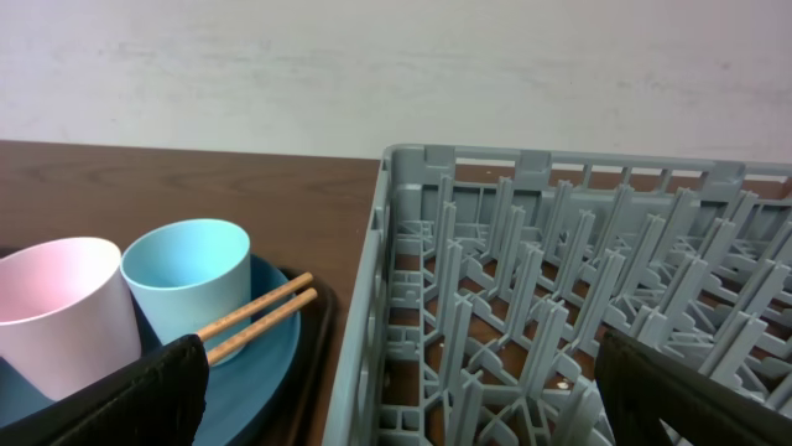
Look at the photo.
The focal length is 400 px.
Before grasping the blue plate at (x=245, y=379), what lateral and vertical alignment move is needed?
Options: 101 mm right, 141 mm down | 101 mm right, 141 mm up | 101 mm left, 141 mm down | 101 mm left, 141 mm up
-> 101 mm left, 141 mm down
I need the distance from the fingertips to the pink cup.
Options: 100 mm | 149 mm | 330 mm | 222 mm
-> 222 mm
What is the Euclidean distance from the gripper fingertips to the grey rack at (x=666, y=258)?
Options: 740 mm | 403 mm
-> 403 mm
Depth estimate for the blue plate, please.
Options: 274 mm | 1296 mm | 595 mm | 2819 mm
-> 274 mm
